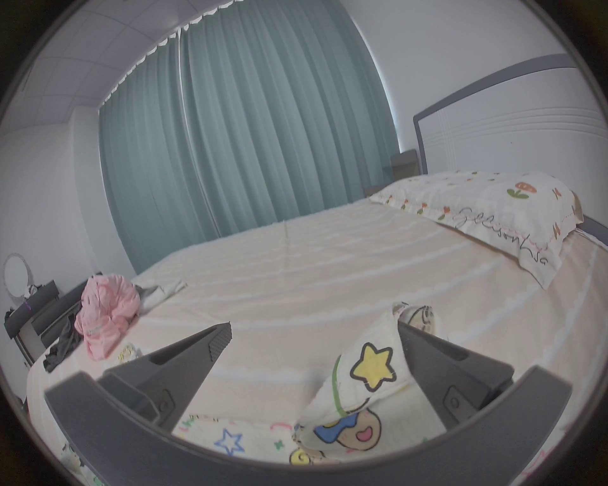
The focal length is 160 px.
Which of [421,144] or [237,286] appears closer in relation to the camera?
[237,286]

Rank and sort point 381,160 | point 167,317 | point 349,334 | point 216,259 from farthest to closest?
point 381,160 → point 216,259 → point 167,317 → point 349,334

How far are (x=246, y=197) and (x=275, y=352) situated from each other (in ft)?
4.129

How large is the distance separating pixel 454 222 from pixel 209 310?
53.3cm

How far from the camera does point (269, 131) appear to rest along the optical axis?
42.61 inches

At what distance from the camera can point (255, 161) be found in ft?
3.798

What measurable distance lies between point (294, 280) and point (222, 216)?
4.073ft

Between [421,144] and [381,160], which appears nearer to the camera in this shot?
[421,144]

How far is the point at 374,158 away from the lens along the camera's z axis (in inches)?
46.14

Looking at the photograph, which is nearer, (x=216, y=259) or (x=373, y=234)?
(x=373, y=234)

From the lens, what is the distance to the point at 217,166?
1182 mm

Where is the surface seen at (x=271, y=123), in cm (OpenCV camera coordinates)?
(-24.2, -90.5, 105.6)

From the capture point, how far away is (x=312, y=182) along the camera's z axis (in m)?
1.207

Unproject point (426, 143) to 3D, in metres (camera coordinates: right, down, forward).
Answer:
(0.720, -0.587, 0.730)

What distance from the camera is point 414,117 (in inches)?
29.89

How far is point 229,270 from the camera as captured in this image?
0.451 m

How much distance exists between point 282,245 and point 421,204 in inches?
17.91

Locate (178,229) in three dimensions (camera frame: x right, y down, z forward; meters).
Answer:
(-1.209, -0.129, 1.345)

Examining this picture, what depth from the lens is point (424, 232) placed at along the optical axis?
32.0cm

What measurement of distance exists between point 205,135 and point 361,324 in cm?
161.9

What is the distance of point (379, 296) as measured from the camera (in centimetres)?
20.3

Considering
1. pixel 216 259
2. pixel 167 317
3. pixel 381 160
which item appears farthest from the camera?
pixel 381 160

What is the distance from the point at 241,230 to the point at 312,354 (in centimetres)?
132.2
